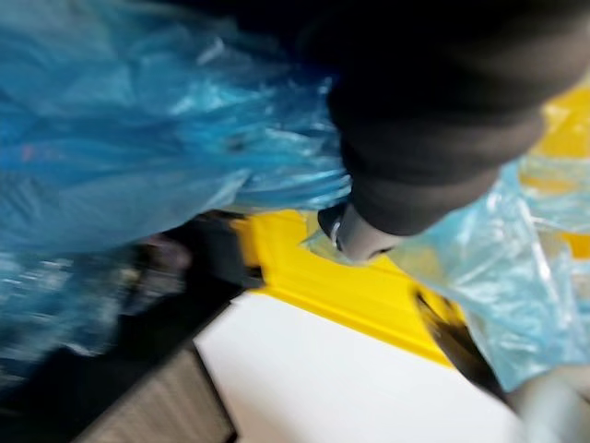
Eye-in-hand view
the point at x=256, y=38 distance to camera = 0.074 metres
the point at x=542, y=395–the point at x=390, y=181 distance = 0.164 metres
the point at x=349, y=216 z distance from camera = 0.090 metres
